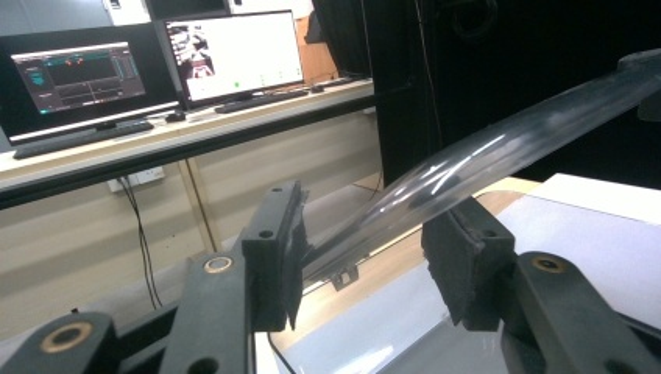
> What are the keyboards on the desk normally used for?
They are used for typing and entering commands into a computer.
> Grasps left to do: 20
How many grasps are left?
20 grasps
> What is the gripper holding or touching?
A clear, shiny tube-like object is between the gripper's jaws, though it isn't clear whether they are touching it.
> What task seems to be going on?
The gripper seems to be grasping or handling a clear, tube-like object above a table.
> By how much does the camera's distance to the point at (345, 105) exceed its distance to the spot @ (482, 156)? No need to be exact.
111 cm
